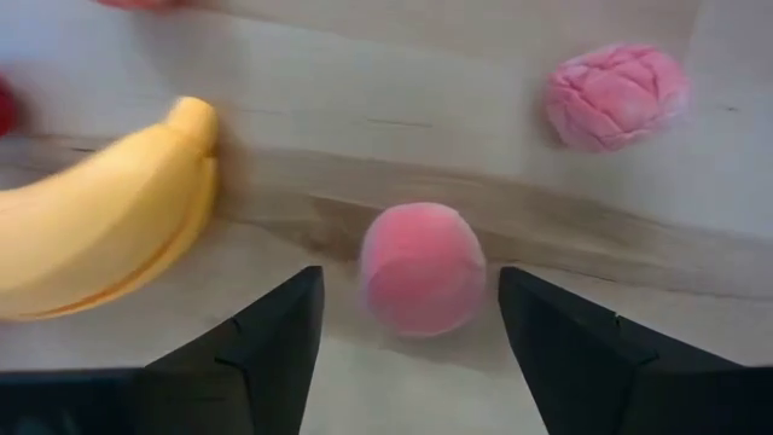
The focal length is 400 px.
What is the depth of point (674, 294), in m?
0.109
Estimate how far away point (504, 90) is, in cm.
10.2
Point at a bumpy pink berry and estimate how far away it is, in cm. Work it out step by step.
Location: (614, 98)
Edge pixels: (594, 52), (637, 139)
Size in the image = sqrt((637 - 594)**2 + (139 - 52)**2) = 97 px
Actual size ~ 2.1 cm
Depth = focal length * actual size / size in the image = 400 * 2.1 / 97 = 8.7 cm
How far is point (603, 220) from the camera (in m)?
0.106
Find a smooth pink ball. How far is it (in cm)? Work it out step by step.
Location: (422, 266)
Edge pixels: (423, 202), (423, 336)
Size in the image = 336 - 202 = 134 px
Actual size ~ 3.4 cm
Depth = focal length * actual size / size in the image = 400 * 3.4 / 134 = 10.1 cm
